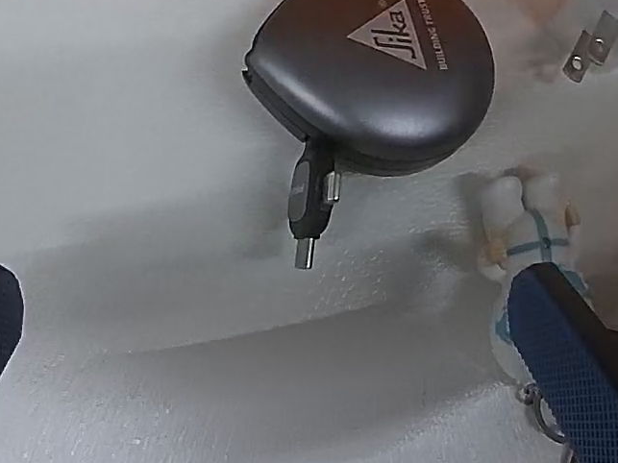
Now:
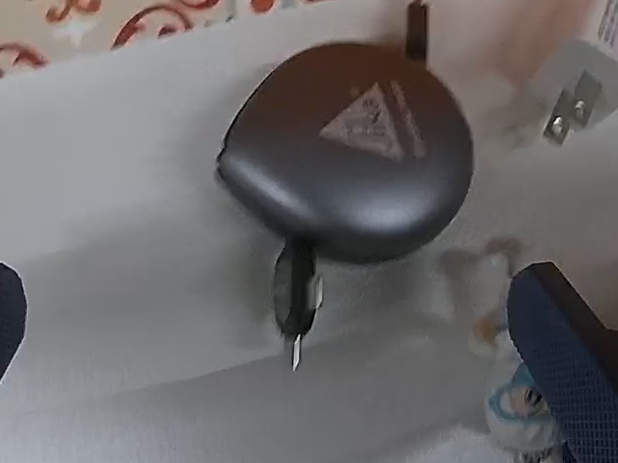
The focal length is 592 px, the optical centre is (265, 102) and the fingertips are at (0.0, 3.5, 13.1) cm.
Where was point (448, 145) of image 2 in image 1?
[470, 61]
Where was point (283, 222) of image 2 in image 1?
[305, 119]
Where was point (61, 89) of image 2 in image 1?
out of view
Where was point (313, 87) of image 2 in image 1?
out of view
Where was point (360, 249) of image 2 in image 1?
[379, 153]
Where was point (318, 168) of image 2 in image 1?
[343, 72]
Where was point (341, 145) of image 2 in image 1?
[367, 49]
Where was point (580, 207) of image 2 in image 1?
[595, 147]
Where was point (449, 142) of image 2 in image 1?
[471, 59]
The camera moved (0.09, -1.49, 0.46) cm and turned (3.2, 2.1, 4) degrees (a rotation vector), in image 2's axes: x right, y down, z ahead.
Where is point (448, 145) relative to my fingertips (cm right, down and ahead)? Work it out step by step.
Match in image 1: (470, 61)
Lens distortion: small
Without the rotation = (470, 61) rotated by (-3.2, -2.1, -4) degrees = (443, 81)
Shift in y = 81 − 145 = -64 px
Pixels from centre = 81 − 102 = -21 px
Depth = (focal length × move down − pixels from centre × move ahead) / shift = (592 × (-1.49) − (-21) × 0.46) / (-64) = (-882.08 − (-9.66)) / (-64) = -872.42 / (-64) = 13.6 cm
Right of the camera = (x − centre x) × depth / focal length = (448 − 265) × 13.6 / 592 = 4.2 cm
Down from the camera = (y − centre y) × depth / focal length = (145 − 102) × 13.6 / 592 = 1.0 cm
Offset = (right, down, depth) − fingertips = (4.2, 1.0, 13.6) − (0.0, 3.5, 13.1) = (4.2, -2.5, 0.5) cm
Between the fingers? no
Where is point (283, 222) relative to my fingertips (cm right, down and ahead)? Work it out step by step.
Match in image 1: (305, 119)
Lens distortion: small
Without the rotation = (305, 119) rotated by (-3.2, -2.1, -4) degrees = (286, 150)
Shift in y = 150 − 222 = -72 px
Pixels from centre = 150 − 102 = 48 px
Depth = (focal length × move down − pixels from centre × move ahead) / shift = (592 × (-1.49) − 48 × 0.46) / (-72) = (-882.08 − 22.08) / (-72) = -904.16 / (-72) = 12.6 cm
Right of the camera = (x − centre x) × depth / focal length = (283 − 265) × 12.6 / 592 = 0.4 cm
Down from the camera = (y − centre y) × depth / focal length = (222 − 102) × 12.6 / 592 = 2.6 cm
Offset = (right, down, depth) − fingertips = (0.4, 2.6, 12.6) − (0.0, 3.5, 13.1) = (0.4, -0.9, -0.5) cm
Between the fingers? yes
